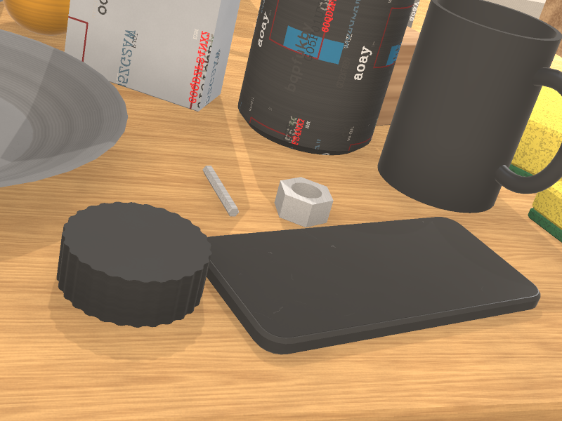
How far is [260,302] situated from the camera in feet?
1.08

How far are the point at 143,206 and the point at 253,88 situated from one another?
0.543 feet

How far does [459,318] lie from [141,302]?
0.472ft

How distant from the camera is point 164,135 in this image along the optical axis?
1.535 ft

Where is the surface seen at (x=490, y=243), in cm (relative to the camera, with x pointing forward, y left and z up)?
(44.5, -11.5, -1.8)

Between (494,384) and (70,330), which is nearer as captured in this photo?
(70,330)

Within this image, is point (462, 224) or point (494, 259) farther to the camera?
point (462, 224)

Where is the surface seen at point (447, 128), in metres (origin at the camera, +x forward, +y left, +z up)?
(0.449, -0.091, 0.045)

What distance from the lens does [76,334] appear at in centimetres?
29.9

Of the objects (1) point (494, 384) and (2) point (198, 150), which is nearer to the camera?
(1) point (494, 384)

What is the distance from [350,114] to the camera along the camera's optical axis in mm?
482

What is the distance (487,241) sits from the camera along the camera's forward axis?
447 mm

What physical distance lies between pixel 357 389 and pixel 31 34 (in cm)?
37.5

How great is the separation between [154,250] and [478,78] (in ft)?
0.69

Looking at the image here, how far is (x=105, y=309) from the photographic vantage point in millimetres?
306

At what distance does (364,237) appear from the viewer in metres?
0.40

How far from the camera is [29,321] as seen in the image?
299 millimetres
